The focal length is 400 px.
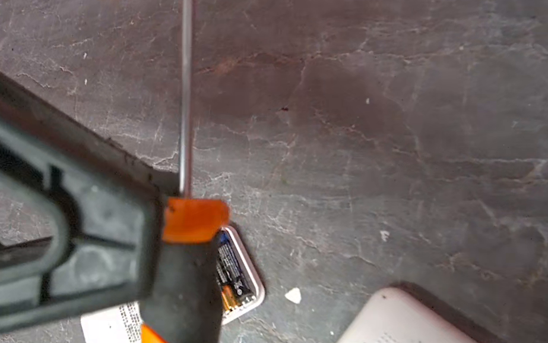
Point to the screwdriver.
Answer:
(177, 333)

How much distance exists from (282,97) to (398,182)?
0.093 metres

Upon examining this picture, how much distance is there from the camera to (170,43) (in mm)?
342

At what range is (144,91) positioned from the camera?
0.332 meters

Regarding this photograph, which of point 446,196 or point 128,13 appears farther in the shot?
point 128,13

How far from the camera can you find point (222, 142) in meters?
0.295

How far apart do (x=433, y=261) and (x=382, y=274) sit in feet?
0.082

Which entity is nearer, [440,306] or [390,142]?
[440,306]

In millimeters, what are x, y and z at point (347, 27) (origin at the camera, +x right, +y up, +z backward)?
(44, 89, -300)

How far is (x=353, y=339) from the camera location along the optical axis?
21.7cm

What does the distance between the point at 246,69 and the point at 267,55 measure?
0.017 m

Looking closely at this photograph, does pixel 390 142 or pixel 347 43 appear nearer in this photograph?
pixel 390 142

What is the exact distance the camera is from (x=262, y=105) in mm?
297

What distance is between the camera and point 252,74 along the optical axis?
1.011ft

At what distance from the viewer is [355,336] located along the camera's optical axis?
21.7 centimetres

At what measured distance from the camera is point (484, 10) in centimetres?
27.9

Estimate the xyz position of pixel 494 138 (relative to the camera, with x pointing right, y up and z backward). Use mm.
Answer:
(110, 15, -252)

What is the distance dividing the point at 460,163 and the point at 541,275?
0.062 meters
